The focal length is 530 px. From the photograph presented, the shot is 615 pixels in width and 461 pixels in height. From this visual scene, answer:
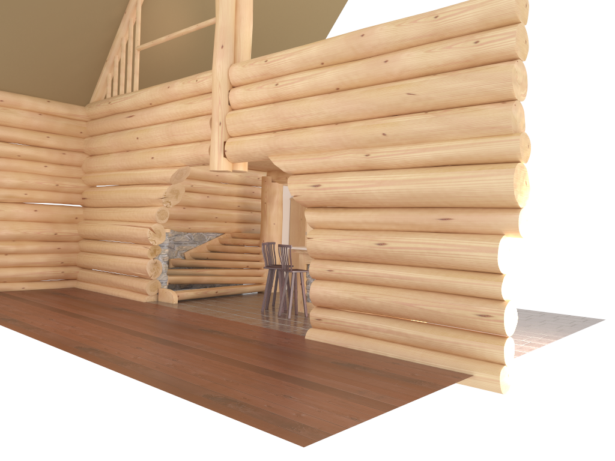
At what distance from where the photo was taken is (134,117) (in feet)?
37.6

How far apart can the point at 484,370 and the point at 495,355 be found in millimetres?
216

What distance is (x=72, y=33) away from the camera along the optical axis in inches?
458

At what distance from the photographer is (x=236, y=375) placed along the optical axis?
5783 millimetres

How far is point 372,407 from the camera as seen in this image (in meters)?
4.90

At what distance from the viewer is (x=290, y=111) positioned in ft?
27.2

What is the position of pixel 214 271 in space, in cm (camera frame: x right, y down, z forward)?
(-222, 98, 1265)

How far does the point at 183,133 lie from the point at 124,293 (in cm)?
376

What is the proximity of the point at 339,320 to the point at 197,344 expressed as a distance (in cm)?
199

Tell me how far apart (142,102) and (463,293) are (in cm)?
808

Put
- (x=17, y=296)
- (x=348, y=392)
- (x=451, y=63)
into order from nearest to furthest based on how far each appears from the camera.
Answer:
1. (x=348, y=392)
2. (x=451, y=63)
3. (x=17, y=296)

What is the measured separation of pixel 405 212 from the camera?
7020mm

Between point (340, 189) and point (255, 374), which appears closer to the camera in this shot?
point (255, 374)

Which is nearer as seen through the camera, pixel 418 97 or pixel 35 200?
pixel 418 97

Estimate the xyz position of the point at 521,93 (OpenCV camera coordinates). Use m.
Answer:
(2.51, -1.61, 6.24)

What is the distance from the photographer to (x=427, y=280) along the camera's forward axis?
6.65m

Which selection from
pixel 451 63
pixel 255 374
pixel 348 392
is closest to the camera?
pixel 348 392

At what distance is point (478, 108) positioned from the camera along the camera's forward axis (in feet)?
20.7

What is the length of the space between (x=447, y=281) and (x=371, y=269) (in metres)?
1.13

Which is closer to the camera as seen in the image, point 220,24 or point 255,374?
point 255,374

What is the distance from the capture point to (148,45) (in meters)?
11.4

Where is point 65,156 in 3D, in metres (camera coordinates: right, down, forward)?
(-5.69, -1.75, 12.53)

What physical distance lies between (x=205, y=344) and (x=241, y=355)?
0.74 metres
